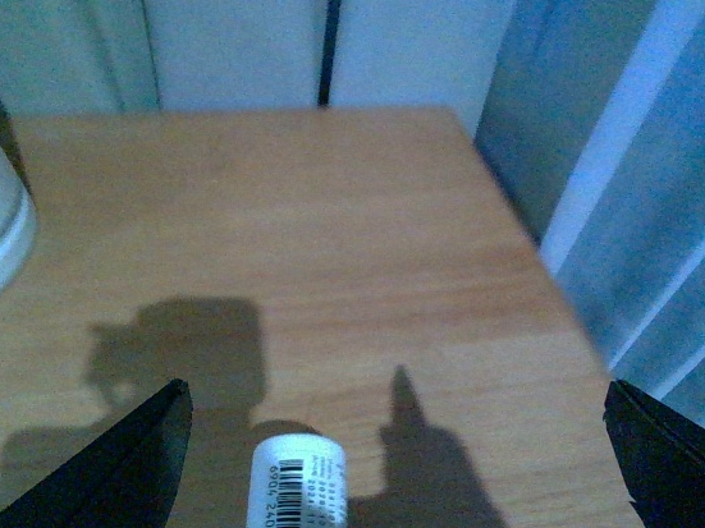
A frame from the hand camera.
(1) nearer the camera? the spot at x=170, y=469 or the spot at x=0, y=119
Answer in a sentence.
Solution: Pretty sure it's the spot at x=170, y=469.
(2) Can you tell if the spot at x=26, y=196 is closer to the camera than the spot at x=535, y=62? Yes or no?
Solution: Yes
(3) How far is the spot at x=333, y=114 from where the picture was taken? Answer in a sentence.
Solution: It's 349 mm away.
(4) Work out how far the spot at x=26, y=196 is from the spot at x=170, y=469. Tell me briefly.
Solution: About 223 mm.
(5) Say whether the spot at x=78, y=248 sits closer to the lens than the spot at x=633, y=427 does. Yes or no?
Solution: No
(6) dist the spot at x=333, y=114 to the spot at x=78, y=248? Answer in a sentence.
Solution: I get 184 mm.
